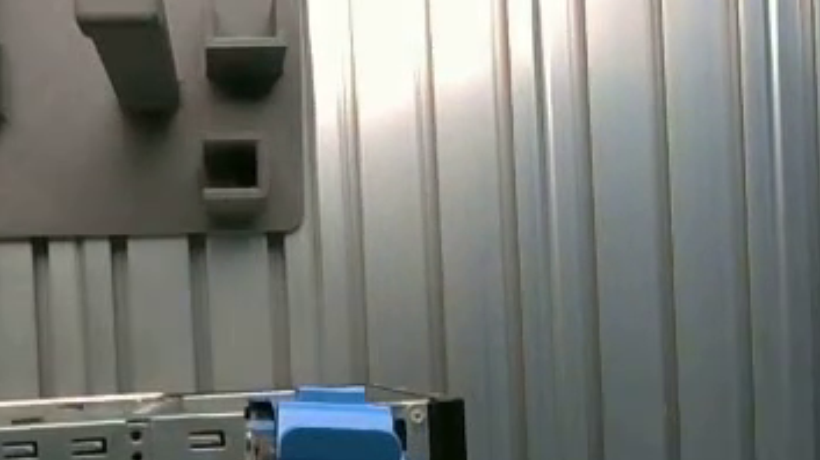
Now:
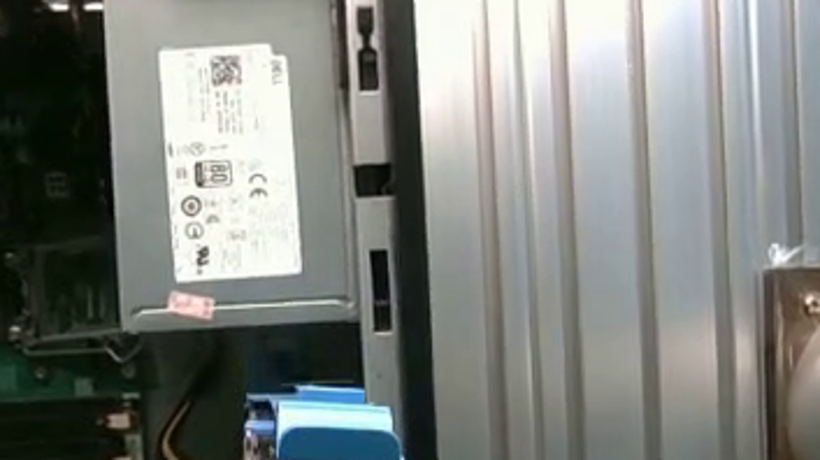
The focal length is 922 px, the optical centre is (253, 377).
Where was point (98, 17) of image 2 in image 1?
hidden
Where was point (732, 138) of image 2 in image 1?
out of view
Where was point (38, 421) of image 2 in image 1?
out of view
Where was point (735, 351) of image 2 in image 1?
out of view
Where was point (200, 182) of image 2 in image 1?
out of view
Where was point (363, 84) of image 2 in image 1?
out of view
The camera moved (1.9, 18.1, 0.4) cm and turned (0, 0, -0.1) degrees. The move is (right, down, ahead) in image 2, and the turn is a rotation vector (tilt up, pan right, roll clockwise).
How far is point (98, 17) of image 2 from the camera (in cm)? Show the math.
In image 1: hidden, so can't triangulate
Estimated depth ≈ 42.2 cm
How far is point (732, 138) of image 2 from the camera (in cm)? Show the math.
In image 1: out of view, so can't triangulate
Estimated depth ≈ 47.0 cm
